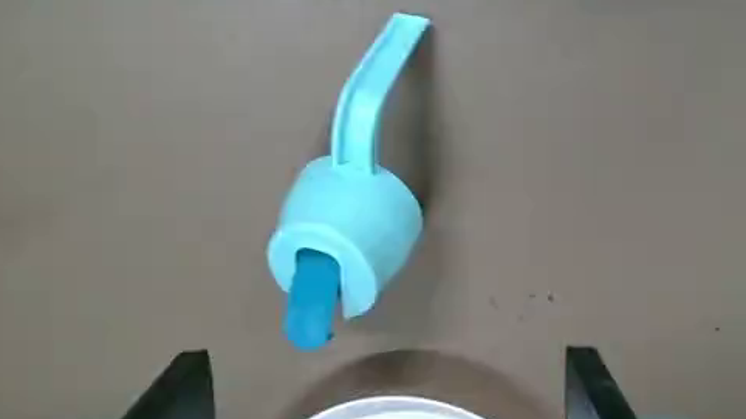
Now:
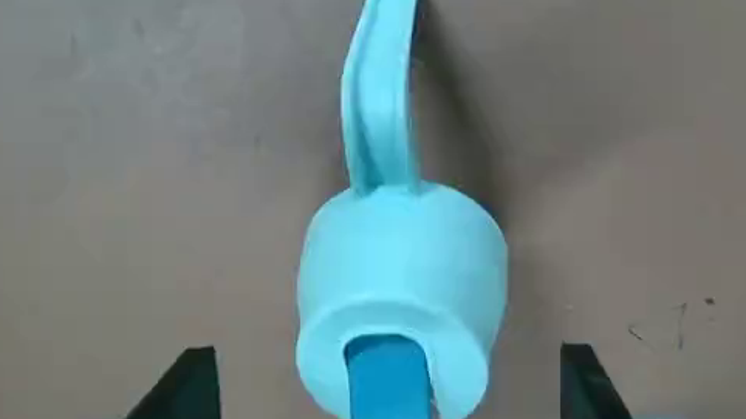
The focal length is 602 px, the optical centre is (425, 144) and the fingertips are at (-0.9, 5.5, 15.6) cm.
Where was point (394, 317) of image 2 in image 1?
[328, 244]
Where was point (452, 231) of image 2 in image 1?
[384, 203]
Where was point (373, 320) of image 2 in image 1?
[316, 242]
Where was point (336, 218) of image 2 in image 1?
[313, 174]
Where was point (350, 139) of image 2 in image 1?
[337, 126]
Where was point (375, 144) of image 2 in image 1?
[351, 134]
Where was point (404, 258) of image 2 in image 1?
[347, 211]
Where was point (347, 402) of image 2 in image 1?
[289, 282]
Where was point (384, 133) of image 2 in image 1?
[359, 128]
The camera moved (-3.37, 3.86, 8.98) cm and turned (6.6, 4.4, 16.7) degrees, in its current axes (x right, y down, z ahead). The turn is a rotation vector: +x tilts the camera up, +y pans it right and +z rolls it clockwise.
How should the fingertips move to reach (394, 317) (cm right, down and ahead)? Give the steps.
Match in image 1: (328, 244)
Lens distortion: small
With the camera's turn undone = (328, 244) rotated by (-6.6, -4.4, -16.7) degrees = (322, 350)
Shift in x = 322 − 394 = -72 px
Pixels from centre = 322 − 425 = -103 px
Depth = (focal length × move right − pixels from centre × move ahead) ÷ shift = (602 × (-3.37) − (-103) × 8.98) ÷ (-72) = (-2028.74 − (-924.94)) ÷ (-72) = -1103.8 ÷ (-72) = 15.3 cm
Right of the camera = (x − centre x) × depth ÷ focal length = (394 − 425) × 15.3 ÷ 602 = -0.8 cm
Down from the camera = (y − centre y) × depth ÷ focal length = (317 − 144) × 15.3 ÷ 602 = 4.4 cm
From the fingertips = (right, down, depth) − fingertips = (-0.8, 4.4, 15.3) − (-0.9, 5.5, 15.6) = (0.1, -1.1, -0.3) cm
Between the fingers? maybe
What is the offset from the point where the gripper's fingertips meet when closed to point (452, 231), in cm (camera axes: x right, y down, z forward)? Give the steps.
Match in image 1: (384, 203)
Lens distortion: small
With the camera's turn undone = (384, 203) rotated by (-6.6, -4.4, -16.7) degrees = (366, 290)
Shift in x = 366 − 452 = -86 px
Pixels from centre = 366 − 425 = -59 px
Depth = (focal length × move right − pixels from centre × move ahead) ÷ shift = (602 × (-3.37) − (-59) × 8.98) ÷ (-86) = (-2028.74 − (-529.82)) ÷ (-86) = -1498.92 ÷ (-86) = 17.4 cm
Right of the camera = (x − centre x) × depth ÷ focal length = (452 − 425) × 17.4 ÷ 602 = 0.8 cm
Down from the camera = (y − centre y) × depth ÷ focal length = (231 − 144) × 17.4 ÷ 602 = 2.5 cm
From the fingertips = (right, down, depth) − fingertips = (0.8, 2.5, 17.4) − (-0.9, 5.5, 15.6) = (1.7, -3.0, 1.8) cm
Between the fingers? no
